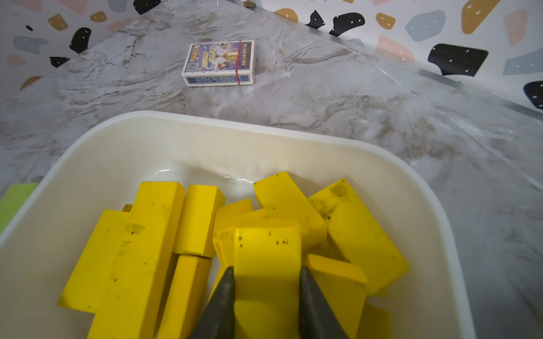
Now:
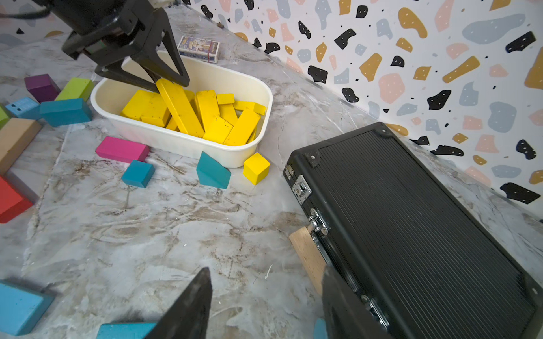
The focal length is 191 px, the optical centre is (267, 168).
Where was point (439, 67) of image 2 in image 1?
out of view
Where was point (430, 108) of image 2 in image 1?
out of view
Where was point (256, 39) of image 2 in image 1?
[314, 13]
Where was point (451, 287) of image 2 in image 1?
out of view
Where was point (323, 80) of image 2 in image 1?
[470, 71]
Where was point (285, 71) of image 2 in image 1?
[385, 69]
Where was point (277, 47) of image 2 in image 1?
[359, 21]
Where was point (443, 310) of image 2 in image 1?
out of view
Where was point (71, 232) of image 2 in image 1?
out of view
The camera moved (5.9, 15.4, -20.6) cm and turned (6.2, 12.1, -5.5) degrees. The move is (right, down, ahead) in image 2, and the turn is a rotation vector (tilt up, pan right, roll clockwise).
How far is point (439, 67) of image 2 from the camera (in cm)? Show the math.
In image 1: out of view, so can't triangulate
Estimated depth ~ 36.8 cm
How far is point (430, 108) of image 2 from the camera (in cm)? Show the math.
In image 1: out of view, so can't triangulate
Estimated depth ~ 41.1 cm
